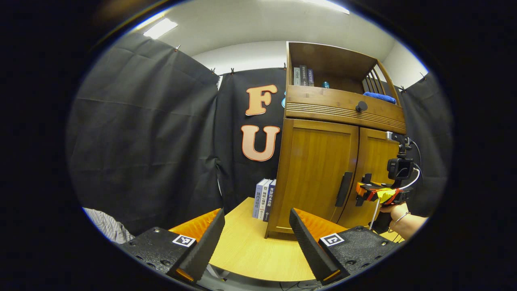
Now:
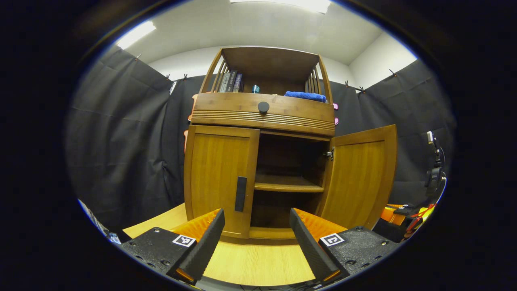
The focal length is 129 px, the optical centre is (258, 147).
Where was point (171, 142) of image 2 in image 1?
[224, 138]
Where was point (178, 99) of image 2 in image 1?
[229, 93]
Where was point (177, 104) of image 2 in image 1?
[228, 98]
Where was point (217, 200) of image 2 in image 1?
[315, 197]
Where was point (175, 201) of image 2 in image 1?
[226, 200]
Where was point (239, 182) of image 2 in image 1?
[344, 177]
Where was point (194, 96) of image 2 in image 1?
[249, 90]
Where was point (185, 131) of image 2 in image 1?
[244, 127]
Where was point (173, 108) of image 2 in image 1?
[224, 103]
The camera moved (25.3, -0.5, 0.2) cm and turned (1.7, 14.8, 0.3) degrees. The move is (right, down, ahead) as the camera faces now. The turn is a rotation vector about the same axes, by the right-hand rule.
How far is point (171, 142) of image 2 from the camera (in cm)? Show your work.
Match in image 1: (224, 138)
Lens distortion: too large to triangulate
Depth ≈ 106.6 cm
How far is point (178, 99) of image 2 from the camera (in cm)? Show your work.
Match in image 1: (229, 93)
Lens distortion: too large to triangulate
Depth ≈ 108.5 cm
